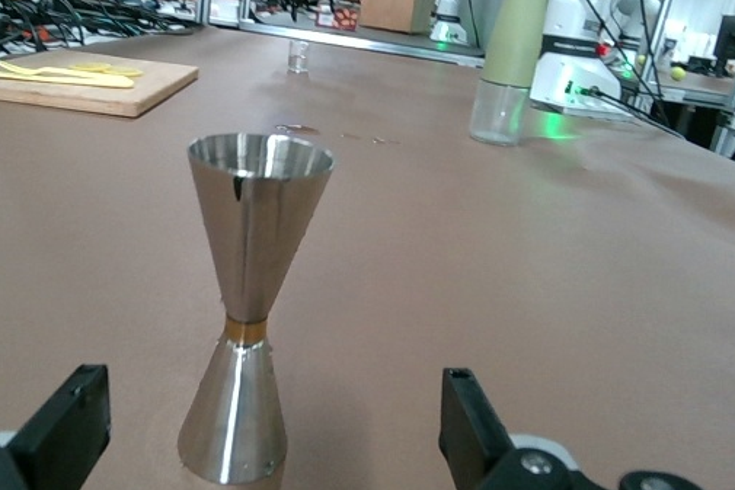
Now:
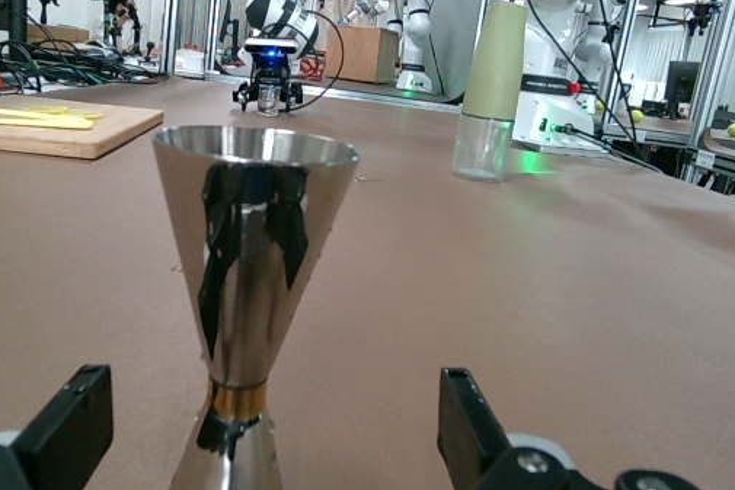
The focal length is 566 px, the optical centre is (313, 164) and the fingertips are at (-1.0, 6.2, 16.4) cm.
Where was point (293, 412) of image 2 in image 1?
[293, 345]
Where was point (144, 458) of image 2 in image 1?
[180, 370]
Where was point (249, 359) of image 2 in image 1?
[254, 302]
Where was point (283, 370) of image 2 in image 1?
[285, 312]
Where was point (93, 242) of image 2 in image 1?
[138, 197]
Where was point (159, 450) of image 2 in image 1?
[191, 365]
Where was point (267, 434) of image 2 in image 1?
[267, 355]
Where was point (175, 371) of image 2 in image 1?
[204, 308]
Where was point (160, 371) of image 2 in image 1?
[193, 307]
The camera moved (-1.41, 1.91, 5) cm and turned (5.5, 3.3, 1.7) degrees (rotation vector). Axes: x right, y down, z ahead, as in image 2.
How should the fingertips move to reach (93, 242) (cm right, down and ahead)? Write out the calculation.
Match in image 1: (138, 197)
Lens distortion: small
Without the rotation = (138, 197) rotated by (-5.5, -3.3, -1.7) degrees = (101, 259)
Shift in y = 259 − 242 = 17 px
Pixels from centre = 259 − 164 = 95 px
Depth = (focal length × move down − pixels from centre × move ahead) / shift = (566 × 1.91 − 95 × 5) / 17 = (1081.06 − 475) / 17 = 606.06 / 17 = 35.7 cm
Right of the camera = (x − centre x) × depth / focal length = (93 − 313) × 35.7 / 566 = -13.9 cm
Down from the camera = (y − centre y) × depth / focal length = (242 − 164) × 35.7 / 566 = 4.9 cm
From the fingertips = (right, down, depth) − fingertips = (-13.9, 4.9, 35.7) − (-1.0, 6.2, 16.4) = (-12.9, -1.3, 19.3) cm
Between the fingers? no
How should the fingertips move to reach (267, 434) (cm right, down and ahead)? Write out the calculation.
Match in image 1: (267, 355)
Lens distortion: small
Without the rotation = (267, 355) rotated by (-5.5, -3.3, -1.7) degrees = (238, 421)
Shift in x = 238 − 267 = -29 px
Pixels from centre = 238 − 313 = -75 px
Depth = (focal length × move right − pixels from centre × move ahead) / shift = (566 × (-1.41) − (-75) × 5) / (-29) = (-798.06 − (-375)) / (-29) = -423.06 / (-29) = 14.6 cm
Right of the camera = (x − centre x) × depth / focal length = (267 − 313) × 14.6 / 566 = -1.2 cm
Down from the camera = (y − centre y) × depth / focal length = (434 − 164) × 14.6 / 566 = 7.0 cm
From the fingertips = (right, down, depth) − fingertips = (-1.2, 7.0, 14.6) − (-1.0, 6.2, 16.4) = (-0.2, 0.8, -1.8) cm
Between the fingers? yes
